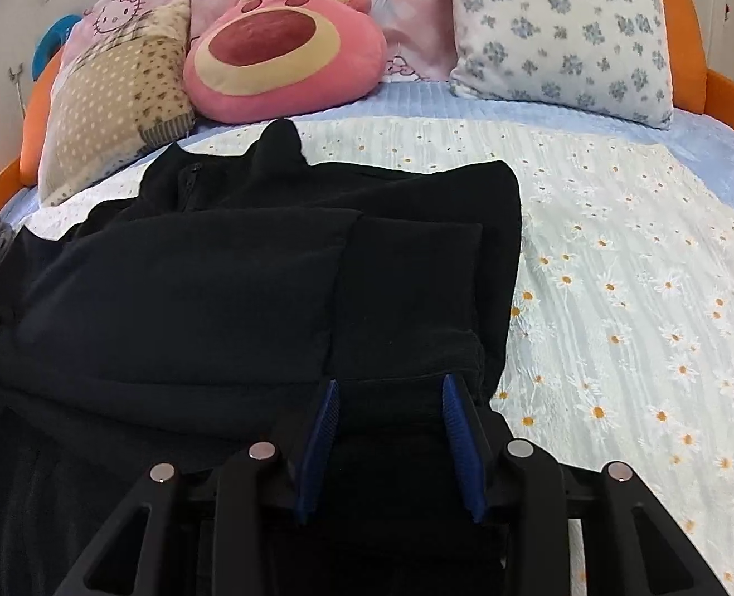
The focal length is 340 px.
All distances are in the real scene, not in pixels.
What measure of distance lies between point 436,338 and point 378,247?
52 millimetres

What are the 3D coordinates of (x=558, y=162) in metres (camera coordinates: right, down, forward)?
(0.172, -0.125, 0.258)

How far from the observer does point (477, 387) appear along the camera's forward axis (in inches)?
4.24

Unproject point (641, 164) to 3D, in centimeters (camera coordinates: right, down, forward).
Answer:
(28.9, -14.5, 25.5)

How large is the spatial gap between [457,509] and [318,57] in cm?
50.1

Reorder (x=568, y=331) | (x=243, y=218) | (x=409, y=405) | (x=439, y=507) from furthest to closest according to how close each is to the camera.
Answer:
1. (x=243, y=218)
2. (x=568, y=331)
3. (x=409, y=405)
4. (x=439, y=507)

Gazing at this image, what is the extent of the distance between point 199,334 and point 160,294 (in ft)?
0.14

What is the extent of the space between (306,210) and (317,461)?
131 mm

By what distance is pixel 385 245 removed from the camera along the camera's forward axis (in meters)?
0.15

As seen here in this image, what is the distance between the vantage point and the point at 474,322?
13.1cm

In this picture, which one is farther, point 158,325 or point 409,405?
point 158,325

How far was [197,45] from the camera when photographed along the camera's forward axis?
411 millimetres

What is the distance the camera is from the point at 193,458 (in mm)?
110

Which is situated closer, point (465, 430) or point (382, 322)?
point (465, 430)

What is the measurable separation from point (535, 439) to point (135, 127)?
637 mm

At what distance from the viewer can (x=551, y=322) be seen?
0.14 m

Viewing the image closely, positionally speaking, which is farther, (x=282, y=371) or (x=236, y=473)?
(x=282, y=371)

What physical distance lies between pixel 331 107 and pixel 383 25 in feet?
0.78

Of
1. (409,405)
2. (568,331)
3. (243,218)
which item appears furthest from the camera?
(243,218)

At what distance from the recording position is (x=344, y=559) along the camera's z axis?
0.08 meters

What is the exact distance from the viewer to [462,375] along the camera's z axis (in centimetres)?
10.9

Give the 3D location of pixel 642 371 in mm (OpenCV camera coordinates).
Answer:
(120, 33, 111)

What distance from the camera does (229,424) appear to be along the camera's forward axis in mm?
116
